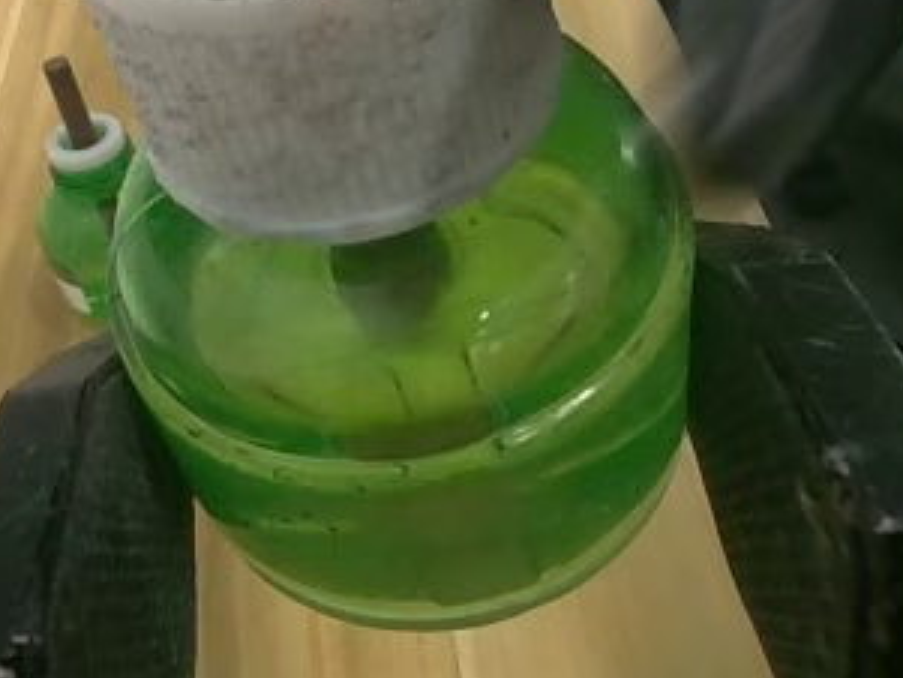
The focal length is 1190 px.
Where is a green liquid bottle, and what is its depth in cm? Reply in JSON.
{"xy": [397, 340], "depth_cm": 7.4}
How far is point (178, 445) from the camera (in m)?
0.082
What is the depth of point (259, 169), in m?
0.065
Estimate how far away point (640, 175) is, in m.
0.079
